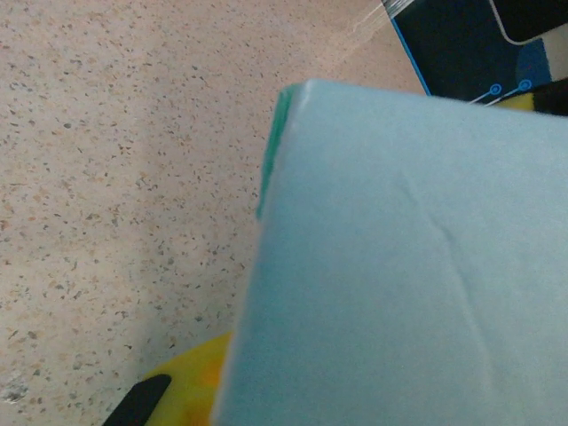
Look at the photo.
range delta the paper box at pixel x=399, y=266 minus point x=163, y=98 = -0.193 m.
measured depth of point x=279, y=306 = 0.036 m.
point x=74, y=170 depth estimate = 0.175 m.
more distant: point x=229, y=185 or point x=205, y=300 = Point x=229, y=185.
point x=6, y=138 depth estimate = 0.160 m.
